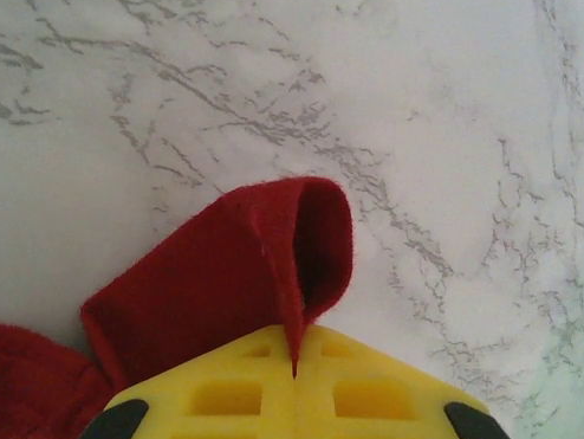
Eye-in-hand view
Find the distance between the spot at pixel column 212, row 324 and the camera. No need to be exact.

About 11 centimetres

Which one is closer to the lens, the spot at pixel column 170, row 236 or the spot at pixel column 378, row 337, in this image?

The spot at pixel column 170, row 236

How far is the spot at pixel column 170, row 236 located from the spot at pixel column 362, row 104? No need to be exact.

About 6 centimetres

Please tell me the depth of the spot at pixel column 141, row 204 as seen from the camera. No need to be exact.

About 10 centimetres

